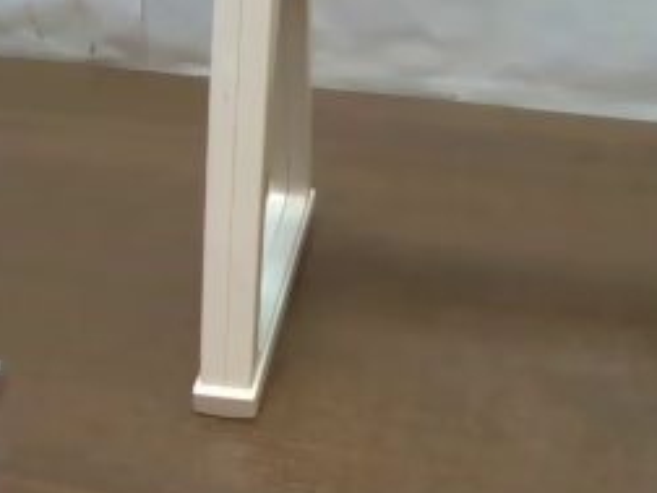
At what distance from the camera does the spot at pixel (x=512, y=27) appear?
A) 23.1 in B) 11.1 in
A
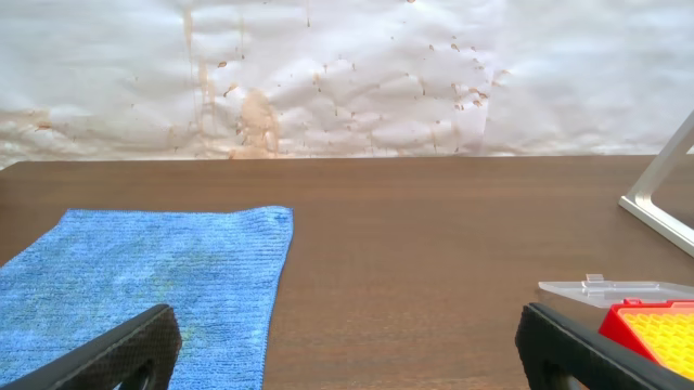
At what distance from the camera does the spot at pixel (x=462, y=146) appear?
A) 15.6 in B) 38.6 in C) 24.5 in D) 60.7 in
C
